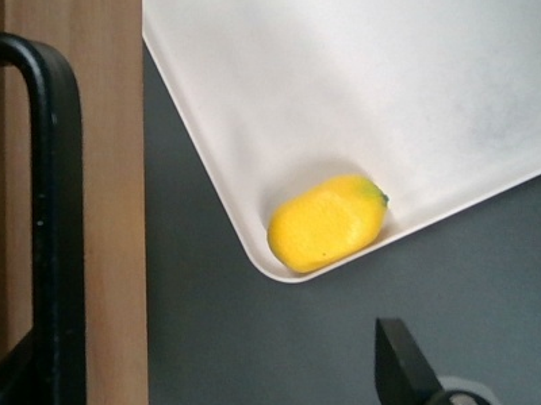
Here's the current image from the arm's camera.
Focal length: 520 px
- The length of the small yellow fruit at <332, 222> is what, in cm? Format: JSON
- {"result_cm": 8}
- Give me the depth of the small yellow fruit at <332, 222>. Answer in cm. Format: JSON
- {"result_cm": 33}
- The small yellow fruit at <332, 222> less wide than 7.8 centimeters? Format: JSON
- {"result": true}
